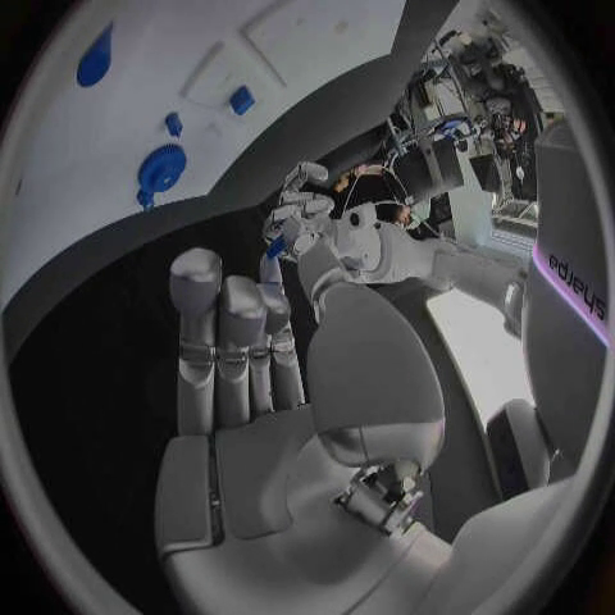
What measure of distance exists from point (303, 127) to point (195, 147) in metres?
0.231

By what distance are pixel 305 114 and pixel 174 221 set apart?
31.6 centimetres

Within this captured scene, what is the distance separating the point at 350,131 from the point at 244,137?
1.272 ft

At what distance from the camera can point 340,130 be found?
38.1cm

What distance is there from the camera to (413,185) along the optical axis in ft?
2.890

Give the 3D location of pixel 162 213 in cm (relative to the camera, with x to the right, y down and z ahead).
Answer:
(-25.4, -13.4, 23.3)

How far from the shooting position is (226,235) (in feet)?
2.959

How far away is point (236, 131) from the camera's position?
18.3 cm

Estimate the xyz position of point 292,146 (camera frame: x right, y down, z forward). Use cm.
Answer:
(-2.5, -31.2, 35.5)

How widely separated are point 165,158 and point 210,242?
0.748 meters

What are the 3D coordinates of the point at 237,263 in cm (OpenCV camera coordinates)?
(-37.8, -19.9, 94.6)

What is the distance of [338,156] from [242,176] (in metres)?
1.083

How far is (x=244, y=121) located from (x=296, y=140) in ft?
0.665

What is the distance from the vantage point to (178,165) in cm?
14.4

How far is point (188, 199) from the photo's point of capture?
268mm

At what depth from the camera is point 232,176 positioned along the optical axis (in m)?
0.313

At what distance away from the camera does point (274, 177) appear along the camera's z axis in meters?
0.500

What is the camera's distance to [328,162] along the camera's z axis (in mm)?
1138
